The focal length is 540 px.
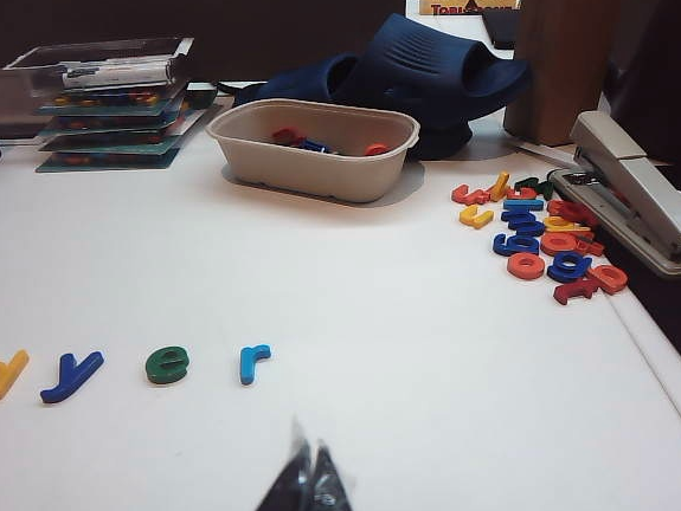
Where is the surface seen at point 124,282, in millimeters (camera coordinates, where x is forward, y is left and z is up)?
(380, 149, -18)

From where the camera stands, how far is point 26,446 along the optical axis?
269 millimetres

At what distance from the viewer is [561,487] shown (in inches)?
9.24

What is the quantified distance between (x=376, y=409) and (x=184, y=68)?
0.505 metres

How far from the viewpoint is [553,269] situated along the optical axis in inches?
14.22

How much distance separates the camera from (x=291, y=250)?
404 millimetres

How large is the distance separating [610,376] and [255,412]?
0.189 meters

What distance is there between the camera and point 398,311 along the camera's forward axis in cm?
33.9

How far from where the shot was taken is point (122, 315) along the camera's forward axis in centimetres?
35.0

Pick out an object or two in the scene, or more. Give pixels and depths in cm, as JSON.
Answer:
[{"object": "grey stapler", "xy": [640, 196], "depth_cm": 37.0}]

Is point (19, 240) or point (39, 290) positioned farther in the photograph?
point (19, 240)

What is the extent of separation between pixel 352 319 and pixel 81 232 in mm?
245

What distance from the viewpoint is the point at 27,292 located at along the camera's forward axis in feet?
1.229

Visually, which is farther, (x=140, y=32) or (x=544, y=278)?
(x=140, y=32)

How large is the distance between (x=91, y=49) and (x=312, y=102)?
276mm

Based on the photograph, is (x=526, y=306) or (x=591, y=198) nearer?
(x=526, y=306)

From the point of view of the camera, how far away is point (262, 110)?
1.784ft

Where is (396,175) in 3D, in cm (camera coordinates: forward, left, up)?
(45.6, -4.7, 6.8)
